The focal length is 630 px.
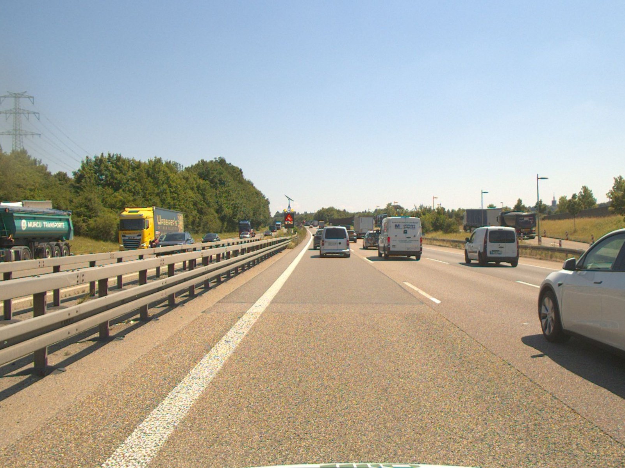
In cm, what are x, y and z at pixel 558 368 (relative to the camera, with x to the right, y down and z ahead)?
(281, 147, 712)

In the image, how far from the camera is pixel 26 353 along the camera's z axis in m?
5.82

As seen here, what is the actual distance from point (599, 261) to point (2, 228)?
31.1m

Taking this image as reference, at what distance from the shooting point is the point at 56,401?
5803 mm

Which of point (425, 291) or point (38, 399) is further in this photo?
point (425, 291)

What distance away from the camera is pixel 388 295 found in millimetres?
15238

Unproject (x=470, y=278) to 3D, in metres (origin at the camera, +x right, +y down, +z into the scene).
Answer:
(5.22, 1.42, 20.72)

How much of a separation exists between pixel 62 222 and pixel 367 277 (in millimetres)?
25175

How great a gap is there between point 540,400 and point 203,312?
25.0ft

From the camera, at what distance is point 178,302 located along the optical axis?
1368 centimetres

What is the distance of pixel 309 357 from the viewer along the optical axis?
7768mm

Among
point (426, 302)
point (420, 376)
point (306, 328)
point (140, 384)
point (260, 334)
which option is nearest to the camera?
point (140, 384)

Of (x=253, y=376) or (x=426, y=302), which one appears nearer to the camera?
(x=253, y=376)

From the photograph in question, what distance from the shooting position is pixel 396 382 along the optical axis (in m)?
6.54

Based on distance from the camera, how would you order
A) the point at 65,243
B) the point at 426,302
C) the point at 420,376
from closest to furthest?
the point at 420,376 < the point at 426,302 < the point at 65,243

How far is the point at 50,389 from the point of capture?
20.5 feet

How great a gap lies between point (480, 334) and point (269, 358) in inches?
141

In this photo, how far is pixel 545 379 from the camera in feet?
21.5

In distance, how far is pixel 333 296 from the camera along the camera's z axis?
14973 mm

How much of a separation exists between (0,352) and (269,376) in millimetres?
2562

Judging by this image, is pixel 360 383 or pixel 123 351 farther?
pixel 123 351

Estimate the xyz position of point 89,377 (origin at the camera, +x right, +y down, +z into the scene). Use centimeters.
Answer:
(-234, 144, 673)

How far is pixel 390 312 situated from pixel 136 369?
606 centimetres
